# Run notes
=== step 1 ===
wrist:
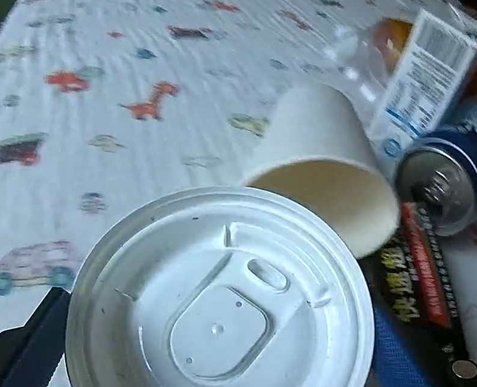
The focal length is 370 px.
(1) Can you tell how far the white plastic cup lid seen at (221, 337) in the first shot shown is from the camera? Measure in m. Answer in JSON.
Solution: {"answer_m": 0.111}
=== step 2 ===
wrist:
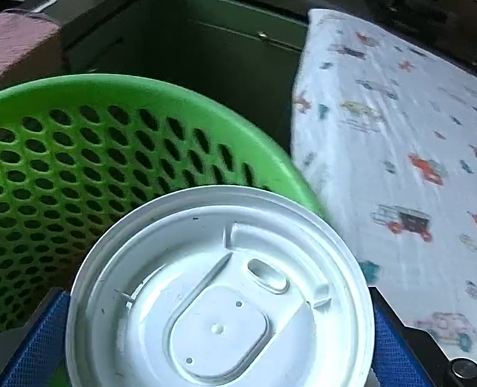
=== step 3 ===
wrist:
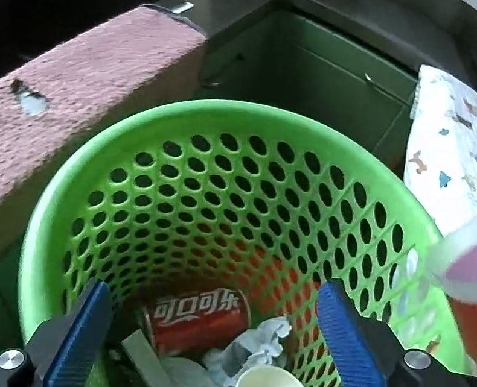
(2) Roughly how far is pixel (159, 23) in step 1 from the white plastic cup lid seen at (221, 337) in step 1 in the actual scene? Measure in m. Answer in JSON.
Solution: {"answer_m": 0.318}
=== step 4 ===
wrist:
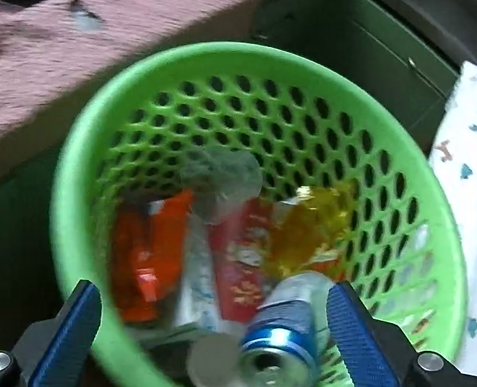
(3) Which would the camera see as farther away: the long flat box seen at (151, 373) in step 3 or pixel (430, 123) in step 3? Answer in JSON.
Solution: {"answer": "pixel (430, 123) in step 3"}
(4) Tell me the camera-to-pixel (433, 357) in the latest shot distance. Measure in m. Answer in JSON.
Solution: {"answer_m": 0.074}
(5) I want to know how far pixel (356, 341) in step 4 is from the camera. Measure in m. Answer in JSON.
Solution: {"answer_m": 0.094}
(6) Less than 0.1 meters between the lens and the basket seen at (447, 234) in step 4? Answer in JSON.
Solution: {"answer": false}
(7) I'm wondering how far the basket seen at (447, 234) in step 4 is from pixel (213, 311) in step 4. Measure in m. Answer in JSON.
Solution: {"answer_m": 0.187}
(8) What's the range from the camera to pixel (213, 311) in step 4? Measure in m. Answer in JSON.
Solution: {"answer_m": 0.276}
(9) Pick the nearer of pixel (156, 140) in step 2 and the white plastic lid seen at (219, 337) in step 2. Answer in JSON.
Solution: {"answer": "white plastic lid seen at (219, 337) in step 2"}
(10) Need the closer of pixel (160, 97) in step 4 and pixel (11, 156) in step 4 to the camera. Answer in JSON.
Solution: {"answer": "pixel (11, 156) in step 4"}
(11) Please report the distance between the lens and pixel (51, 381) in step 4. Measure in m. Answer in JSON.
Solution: {"answer_m": 0.071}
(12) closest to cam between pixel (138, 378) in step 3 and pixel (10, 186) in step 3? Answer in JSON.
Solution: {"answer": "pixel (10, 186) in step 3"}
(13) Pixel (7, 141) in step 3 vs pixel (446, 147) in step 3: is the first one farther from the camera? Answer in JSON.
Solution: {"answer": false}
